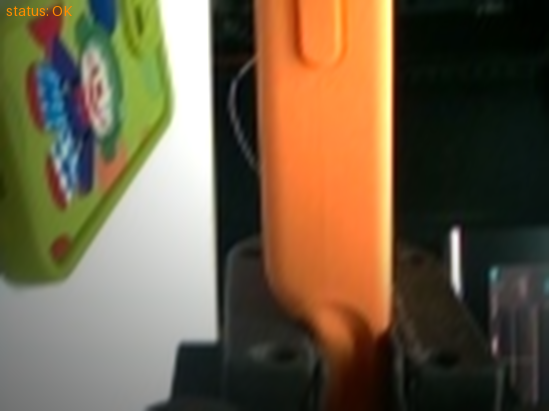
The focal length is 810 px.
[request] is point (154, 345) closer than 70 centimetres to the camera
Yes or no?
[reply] Yes
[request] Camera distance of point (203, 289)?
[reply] 43.7 centimetres
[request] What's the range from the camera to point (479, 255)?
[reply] 140.4 centimetres
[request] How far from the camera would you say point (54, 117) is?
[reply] 23.2 centimetres
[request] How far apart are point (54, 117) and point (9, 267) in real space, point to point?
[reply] 4.6 centimetres
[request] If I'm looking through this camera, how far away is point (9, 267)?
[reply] 21.5 centimetres
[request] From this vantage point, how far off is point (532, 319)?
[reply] 140.6 centimetres
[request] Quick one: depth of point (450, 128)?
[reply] 143.7 centimetres
